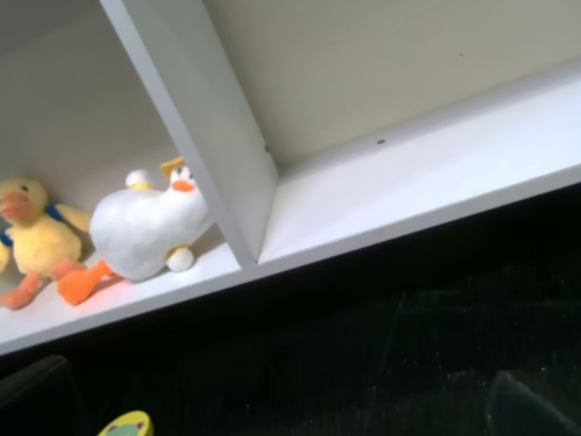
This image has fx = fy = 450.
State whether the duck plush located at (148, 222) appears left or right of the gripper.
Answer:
left
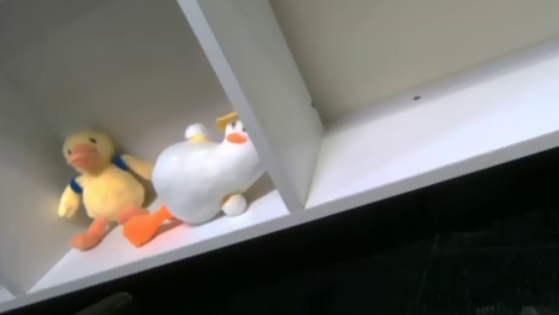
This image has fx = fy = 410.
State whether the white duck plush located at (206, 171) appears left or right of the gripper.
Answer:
left
